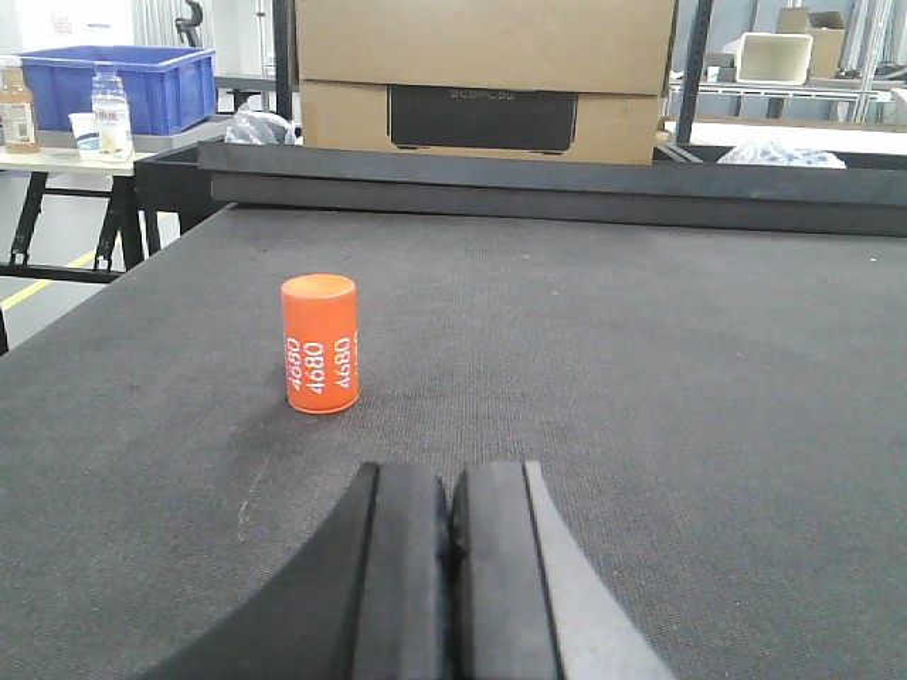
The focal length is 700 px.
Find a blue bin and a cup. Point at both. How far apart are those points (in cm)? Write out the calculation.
Blue bin: pixel (122, 84), depth ≈ 136.5 cm
Cup: pixel (85, 131), depth ≈ 141.0 cm
Offset across the image ≈ 12.2 cm
Depth offset = 141.0 - 136.5 = 4.5 cm
Total distance = √(offset across the image² + depth offset²) = √(12.2² + 4.5²) = 13.0 cm
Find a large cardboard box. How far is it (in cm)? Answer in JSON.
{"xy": [483, 78], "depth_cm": 88.4}
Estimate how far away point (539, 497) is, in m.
0.10
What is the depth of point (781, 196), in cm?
90.1
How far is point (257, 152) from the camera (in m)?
0.91
